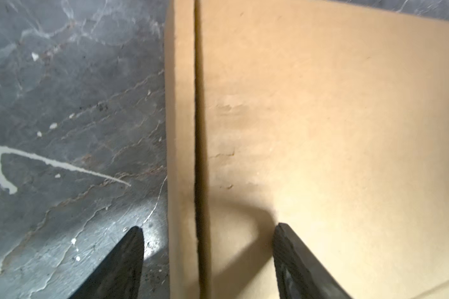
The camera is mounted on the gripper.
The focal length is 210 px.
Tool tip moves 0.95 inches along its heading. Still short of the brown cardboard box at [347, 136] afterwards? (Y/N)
Y.
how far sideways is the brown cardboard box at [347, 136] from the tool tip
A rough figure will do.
Right by 3 inches.
